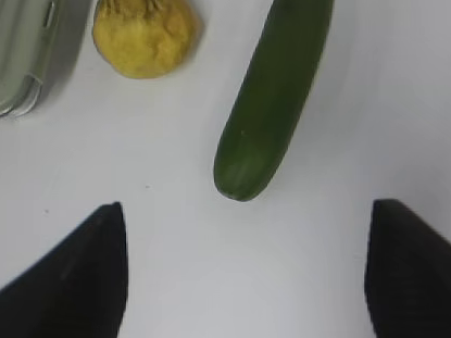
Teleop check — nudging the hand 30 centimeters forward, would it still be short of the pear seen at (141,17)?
no
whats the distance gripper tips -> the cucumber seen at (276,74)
23.1 centimeters
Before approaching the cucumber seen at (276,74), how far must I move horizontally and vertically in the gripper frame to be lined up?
right: 2.3 centimeters, down: 3.7 centimeters
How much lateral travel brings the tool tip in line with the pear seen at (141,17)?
left: 6.0 centimeters
